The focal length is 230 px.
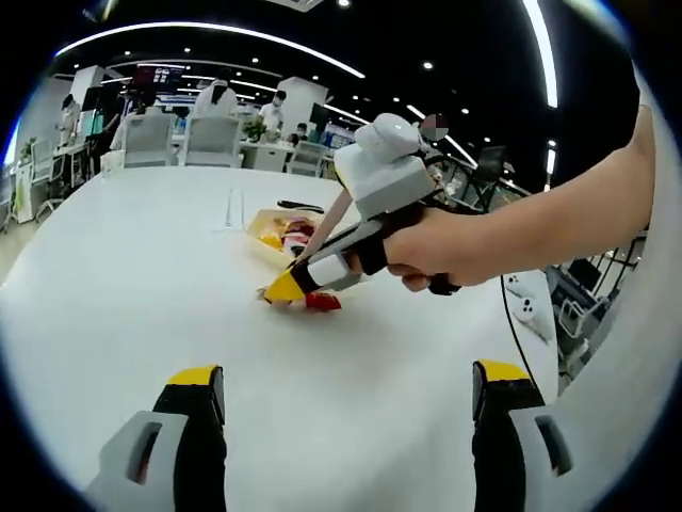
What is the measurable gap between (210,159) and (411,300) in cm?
173.3

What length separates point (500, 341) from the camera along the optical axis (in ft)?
0.986

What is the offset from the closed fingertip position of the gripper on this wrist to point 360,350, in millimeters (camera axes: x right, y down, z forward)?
(19, 42, 97)

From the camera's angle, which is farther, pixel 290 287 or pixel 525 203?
pixel 290 287

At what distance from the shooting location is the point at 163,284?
0.196m

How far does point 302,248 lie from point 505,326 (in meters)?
0.410

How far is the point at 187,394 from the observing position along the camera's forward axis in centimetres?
6.0

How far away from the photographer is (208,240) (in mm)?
302

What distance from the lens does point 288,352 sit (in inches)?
7.53

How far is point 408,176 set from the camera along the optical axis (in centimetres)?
15.4

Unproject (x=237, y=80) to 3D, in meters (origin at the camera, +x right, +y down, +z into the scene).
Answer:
(-2.913, -4.893, 4.111)

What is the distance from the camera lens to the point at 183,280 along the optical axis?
0.216m

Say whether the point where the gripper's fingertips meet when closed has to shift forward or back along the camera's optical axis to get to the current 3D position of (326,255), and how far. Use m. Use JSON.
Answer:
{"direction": "forward", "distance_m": 0.051}

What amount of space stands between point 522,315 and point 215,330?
0.572 meters

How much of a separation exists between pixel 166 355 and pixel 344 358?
16.7 cm

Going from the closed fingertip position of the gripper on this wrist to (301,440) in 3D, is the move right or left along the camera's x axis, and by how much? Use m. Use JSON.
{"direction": "left", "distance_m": 0.029}

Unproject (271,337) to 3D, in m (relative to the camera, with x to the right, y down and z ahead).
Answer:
(-0.070, 0.073, 0.199)

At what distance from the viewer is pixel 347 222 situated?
0.574 m

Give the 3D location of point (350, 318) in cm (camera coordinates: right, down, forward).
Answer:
(0.6, 6.7, 26.0)

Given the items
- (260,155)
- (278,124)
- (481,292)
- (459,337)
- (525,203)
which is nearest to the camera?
(525,203)

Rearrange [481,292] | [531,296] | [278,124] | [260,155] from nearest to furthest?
[481,292], [531,296], [260,155], [278,124]

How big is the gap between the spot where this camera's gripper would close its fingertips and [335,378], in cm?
7.9

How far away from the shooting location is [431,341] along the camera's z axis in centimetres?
26.2

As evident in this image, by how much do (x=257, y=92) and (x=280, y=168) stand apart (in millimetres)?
4507

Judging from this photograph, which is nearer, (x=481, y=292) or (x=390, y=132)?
(x=390, y=132)

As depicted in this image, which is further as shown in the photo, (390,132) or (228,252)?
(228,252)

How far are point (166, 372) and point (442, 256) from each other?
23.6 cm
